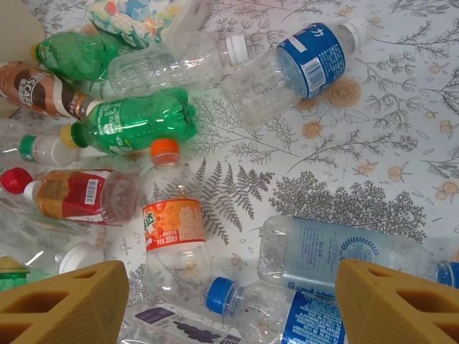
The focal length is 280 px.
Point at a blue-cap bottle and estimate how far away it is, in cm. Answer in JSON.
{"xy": [266, 316], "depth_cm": 22.0}
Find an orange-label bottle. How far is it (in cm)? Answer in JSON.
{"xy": [174, 230], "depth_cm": 25.2}
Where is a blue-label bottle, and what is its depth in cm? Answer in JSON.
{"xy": [301, 68], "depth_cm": 27.0}
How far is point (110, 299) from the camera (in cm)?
8.2
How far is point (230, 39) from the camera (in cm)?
31.3
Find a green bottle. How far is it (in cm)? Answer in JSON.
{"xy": [136, 122], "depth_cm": 29.8}
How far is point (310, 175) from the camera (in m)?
0.296
